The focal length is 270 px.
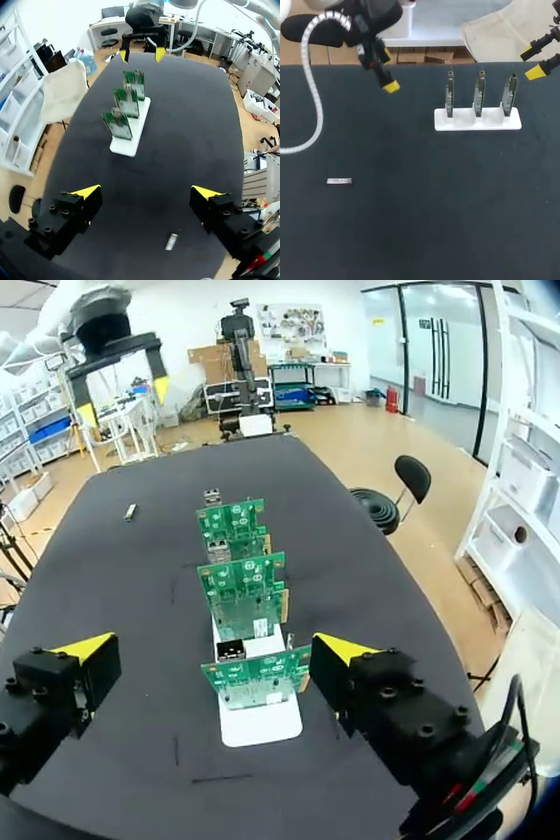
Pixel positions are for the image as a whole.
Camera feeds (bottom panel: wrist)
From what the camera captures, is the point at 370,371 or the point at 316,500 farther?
the point at 370,371

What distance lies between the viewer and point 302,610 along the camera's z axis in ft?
1.094

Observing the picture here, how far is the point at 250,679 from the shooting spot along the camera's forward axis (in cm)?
16.0

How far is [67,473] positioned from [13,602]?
2.354 m

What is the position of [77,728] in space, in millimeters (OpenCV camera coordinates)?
(-57, 54, 50)

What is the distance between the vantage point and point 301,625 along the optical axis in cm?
31.8

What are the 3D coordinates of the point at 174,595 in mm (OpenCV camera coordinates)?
(-147, 52, 349)

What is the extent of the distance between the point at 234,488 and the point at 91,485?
18.26 inches

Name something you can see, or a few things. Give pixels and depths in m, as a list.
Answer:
- small metal network port (230, 651): 0.136 m

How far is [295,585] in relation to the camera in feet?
1.188

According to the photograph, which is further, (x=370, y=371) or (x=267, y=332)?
(x=370, y=371)

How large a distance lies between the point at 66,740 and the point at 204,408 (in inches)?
143.70

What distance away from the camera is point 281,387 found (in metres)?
3.020

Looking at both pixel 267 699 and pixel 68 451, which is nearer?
pixel 267 699

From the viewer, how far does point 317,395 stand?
10.940 feet

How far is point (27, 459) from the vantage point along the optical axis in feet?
8.505

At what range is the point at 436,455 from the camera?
237.4 centimetres

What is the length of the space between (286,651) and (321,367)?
433.2 centimetres
